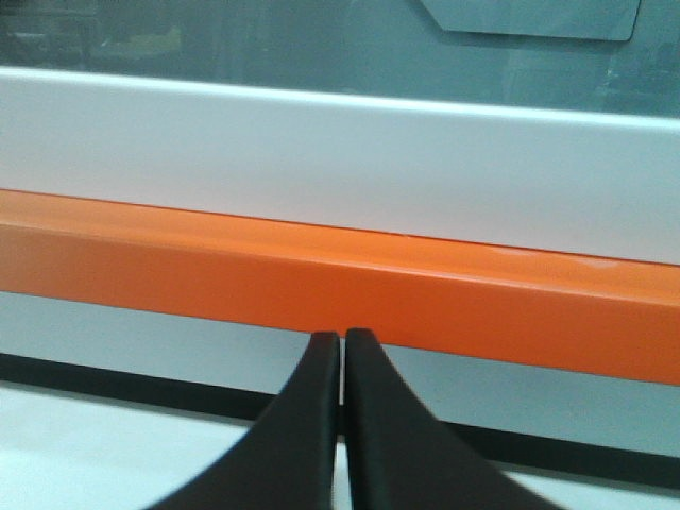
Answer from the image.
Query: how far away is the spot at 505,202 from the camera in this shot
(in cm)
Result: 14.7 cm
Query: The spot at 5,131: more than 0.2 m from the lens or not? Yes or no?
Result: No
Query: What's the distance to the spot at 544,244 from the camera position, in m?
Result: 0.149 m
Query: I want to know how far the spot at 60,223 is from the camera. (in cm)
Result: 14.9 cm
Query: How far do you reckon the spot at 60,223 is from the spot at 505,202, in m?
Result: 0.124 m
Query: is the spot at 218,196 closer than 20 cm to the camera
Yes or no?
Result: Yes
